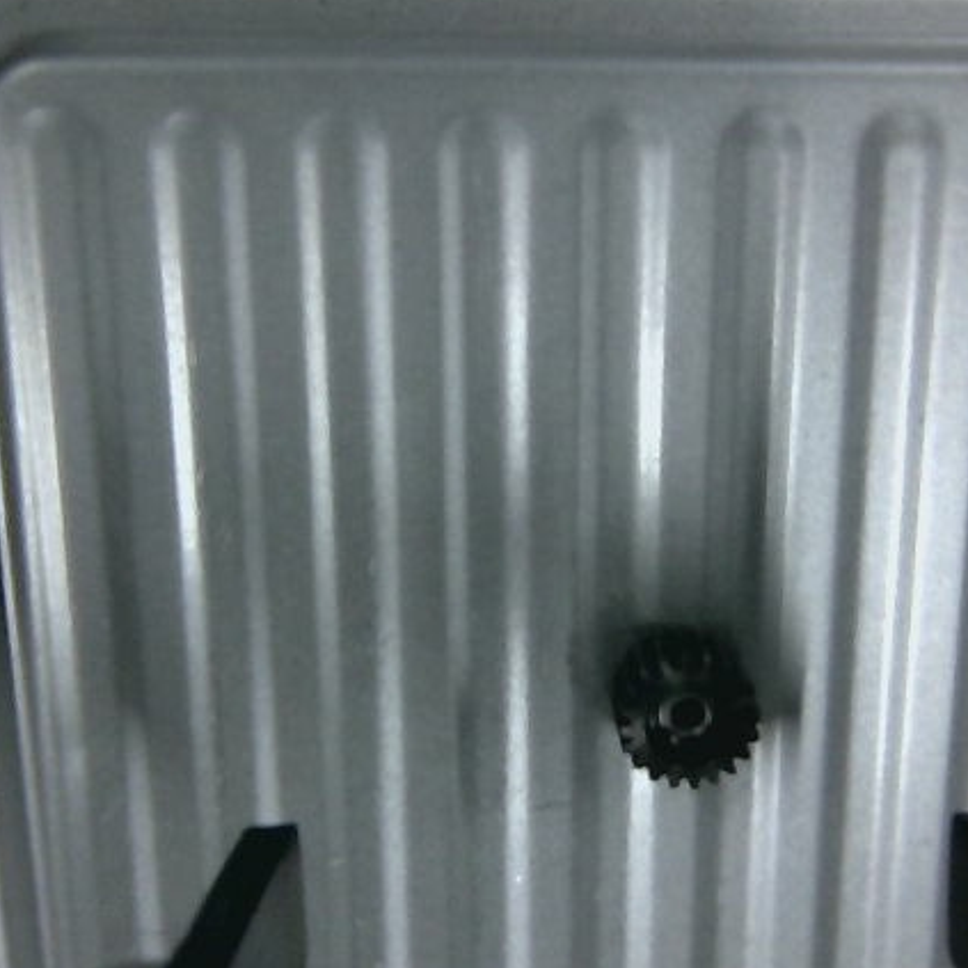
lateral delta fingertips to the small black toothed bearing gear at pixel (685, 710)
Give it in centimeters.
Right: 1.0 cm

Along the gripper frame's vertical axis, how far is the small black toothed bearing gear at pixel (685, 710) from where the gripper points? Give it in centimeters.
Up: 2.1 cm

